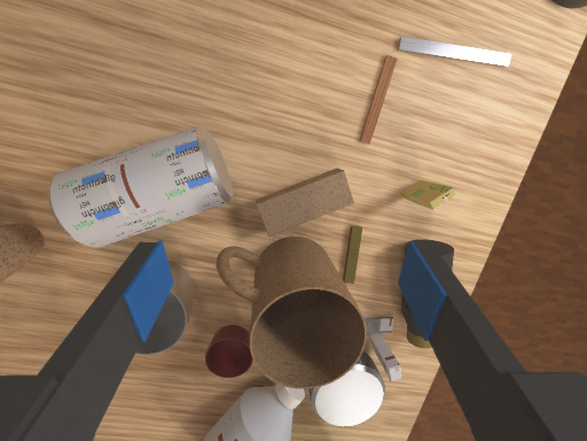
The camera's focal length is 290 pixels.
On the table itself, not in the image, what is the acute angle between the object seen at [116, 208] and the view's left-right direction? approx. 18°
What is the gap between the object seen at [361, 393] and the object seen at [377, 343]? approx. 0.009 metres
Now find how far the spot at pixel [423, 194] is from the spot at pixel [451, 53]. approx. 0.131 metres
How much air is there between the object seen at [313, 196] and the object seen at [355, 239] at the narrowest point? approx. 0.029 metres
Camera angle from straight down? approx. 16°
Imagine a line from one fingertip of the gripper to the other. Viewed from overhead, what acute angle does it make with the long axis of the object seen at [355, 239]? approx. 86°
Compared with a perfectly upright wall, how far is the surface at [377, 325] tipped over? approx. 89°
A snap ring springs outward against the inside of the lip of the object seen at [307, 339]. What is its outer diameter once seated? approx. 0.081 metres
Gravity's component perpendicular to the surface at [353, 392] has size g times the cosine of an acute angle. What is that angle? approx. 0°
